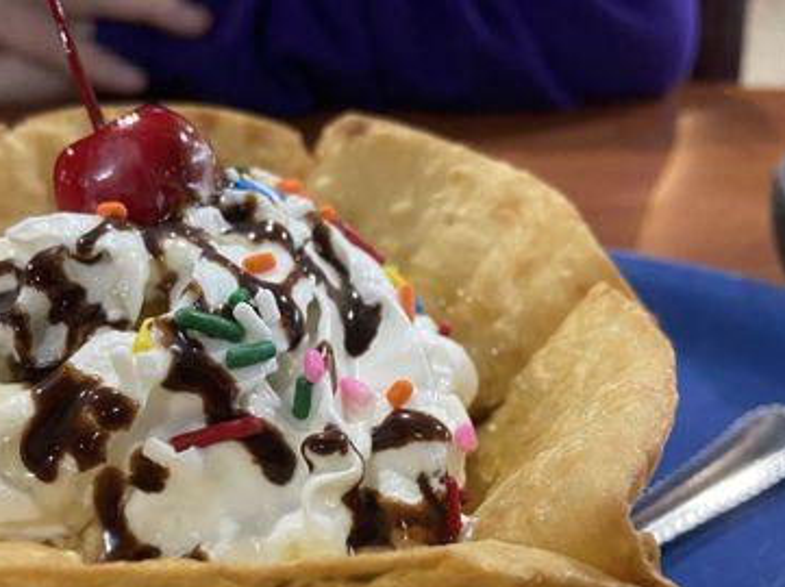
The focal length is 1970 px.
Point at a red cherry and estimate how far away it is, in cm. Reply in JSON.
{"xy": [138, 166], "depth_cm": 26.7}
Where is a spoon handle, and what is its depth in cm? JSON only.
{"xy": [733, 470], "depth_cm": 29.5}
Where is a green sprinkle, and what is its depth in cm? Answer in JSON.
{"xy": [209, 325], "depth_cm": 24.9}
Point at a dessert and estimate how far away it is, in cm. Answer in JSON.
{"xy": [179, 385], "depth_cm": 24.7}
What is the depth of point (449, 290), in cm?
31.4
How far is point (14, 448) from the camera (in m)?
0.245
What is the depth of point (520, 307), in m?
0.300
